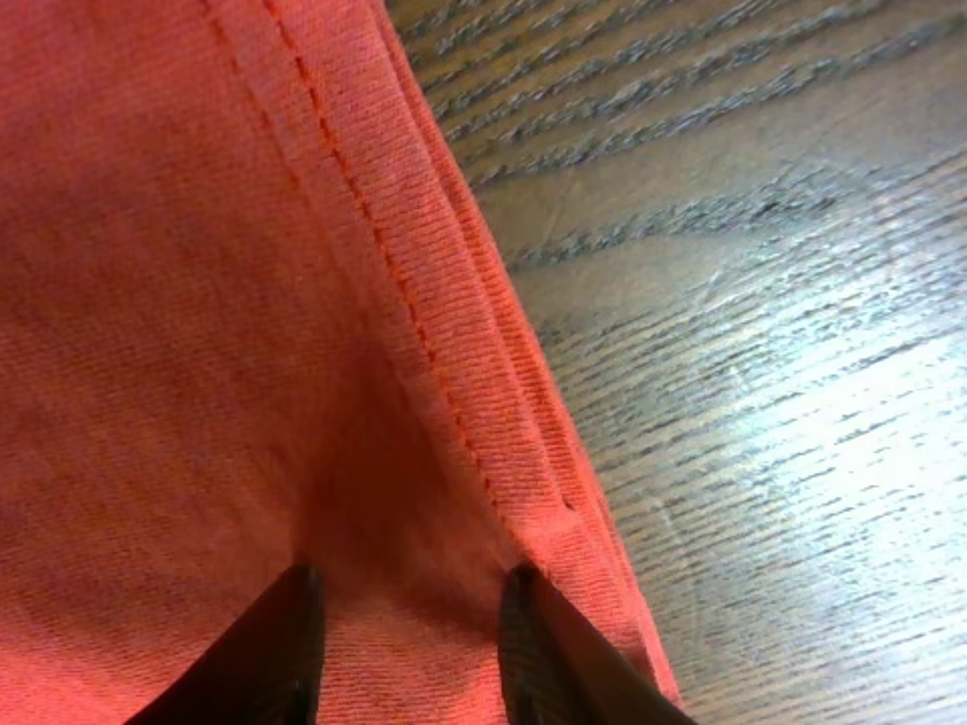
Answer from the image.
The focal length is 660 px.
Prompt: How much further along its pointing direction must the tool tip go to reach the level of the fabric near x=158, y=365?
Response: 8 millimeters along the approach axis.

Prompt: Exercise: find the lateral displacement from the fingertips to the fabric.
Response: Estimate: 34 millimeters to the left.

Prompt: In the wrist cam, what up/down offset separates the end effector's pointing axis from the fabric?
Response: Move 34 millimeters up.

